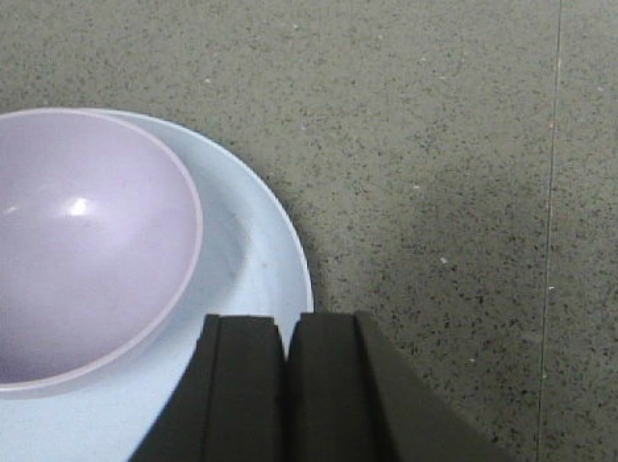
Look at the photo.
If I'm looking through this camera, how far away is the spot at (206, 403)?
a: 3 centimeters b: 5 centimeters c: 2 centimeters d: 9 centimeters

d: 9 centimeters

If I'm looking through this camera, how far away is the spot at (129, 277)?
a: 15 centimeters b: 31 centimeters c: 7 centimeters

b: 31 centimeters

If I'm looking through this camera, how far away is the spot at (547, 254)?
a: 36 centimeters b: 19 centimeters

a: 36 centimeters

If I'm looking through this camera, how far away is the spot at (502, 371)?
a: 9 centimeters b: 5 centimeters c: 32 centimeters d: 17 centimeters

c: 32 centimeters

